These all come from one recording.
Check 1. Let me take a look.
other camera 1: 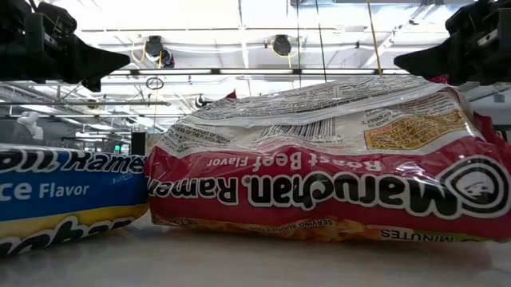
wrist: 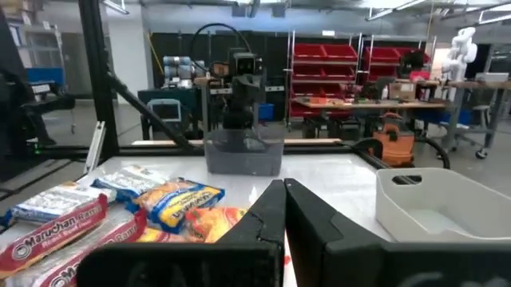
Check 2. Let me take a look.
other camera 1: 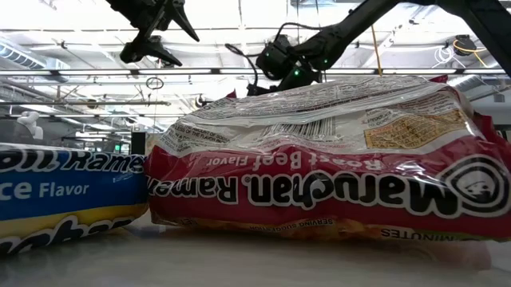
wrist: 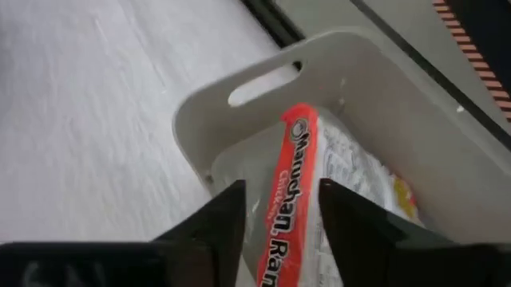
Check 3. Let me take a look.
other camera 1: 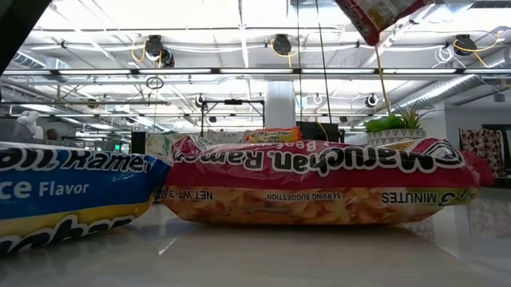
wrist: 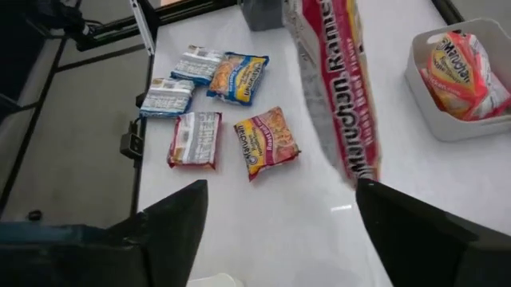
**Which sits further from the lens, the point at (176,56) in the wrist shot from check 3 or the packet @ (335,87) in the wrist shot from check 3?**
Of the packet @ (335,87) in the wrist shot from check 3 and the point at (176,56) in the wrist shot from check 3, the one sitting further away is the point at (176,56) in the wrist shot from check 3.

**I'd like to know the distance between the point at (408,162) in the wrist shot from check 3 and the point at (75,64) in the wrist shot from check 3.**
The direct distance between the point at (408,162) in the wrist shot from check 3 and the point at (75,64) in the wrist shot from check 3 works out to 257 centimeters.

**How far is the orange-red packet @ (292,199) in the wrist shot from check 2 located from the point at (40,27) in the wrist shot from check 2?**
A straight line from the orange-red packet @ (292,199) in the wrist shot from check 2 to the point at (40,27) in the wrist shot from check 2 would be 31 centimeters long.

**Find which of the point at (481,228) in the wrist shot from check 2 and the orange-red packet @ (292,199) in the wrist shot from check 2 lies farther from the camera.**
Of the point at (481,228) in the wrist shot from check 2 and the orange-red packet @ (292,199) in the wrist shot from check 2, the more distant from the viewpoint is the point at (481,228) in the wrist shot from check 2.

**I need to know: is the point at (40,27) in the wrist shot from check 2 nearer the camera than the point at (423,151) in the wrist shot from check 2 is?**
no

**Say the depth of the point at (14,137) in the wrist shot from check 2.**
The range from the camera to the point at (14,137) in the wrist shot from check 2 is 21 centimeters.

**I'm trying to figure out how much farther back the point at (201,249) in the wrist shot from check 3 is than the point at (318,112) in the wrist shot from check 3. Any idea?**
Along the optical axis, the point at (201,249) in the wrist shot from check 3 is offset behind the point at (318,112) in the wrist shot from check 3 by 33 centimeters.

